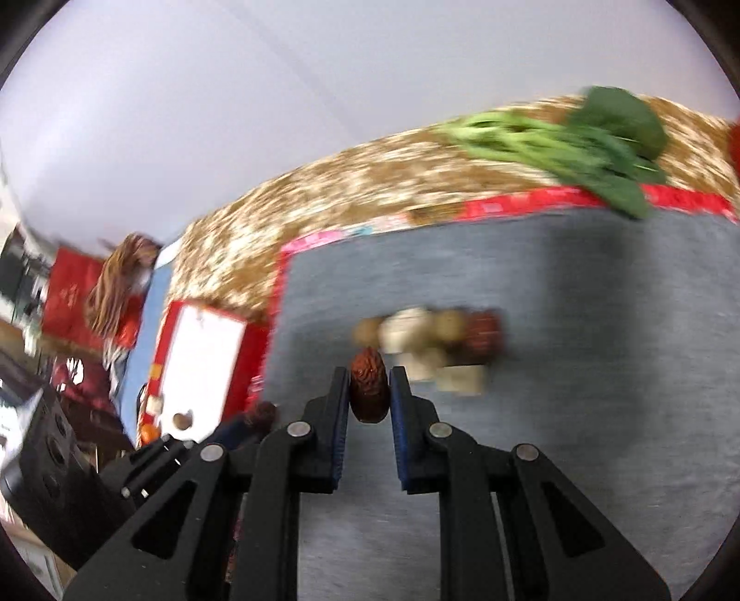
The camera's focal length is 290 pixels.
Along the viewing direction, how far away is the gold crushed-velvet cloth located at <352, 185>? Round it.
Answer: around 26 centimetres
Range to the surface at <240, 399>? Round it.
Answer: around 23 centimetres
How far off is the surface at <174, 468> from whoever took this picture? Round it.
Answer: around 11 centimetres
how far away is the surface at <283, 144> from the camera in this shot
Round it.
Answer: around 30 centimetres
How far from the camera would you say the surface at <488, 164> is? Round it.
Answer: around 19 centimetres
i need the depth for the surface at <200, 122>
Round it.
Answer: around 26 centimetres
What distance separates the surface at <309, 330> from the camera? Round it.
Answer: around 23 centimetres
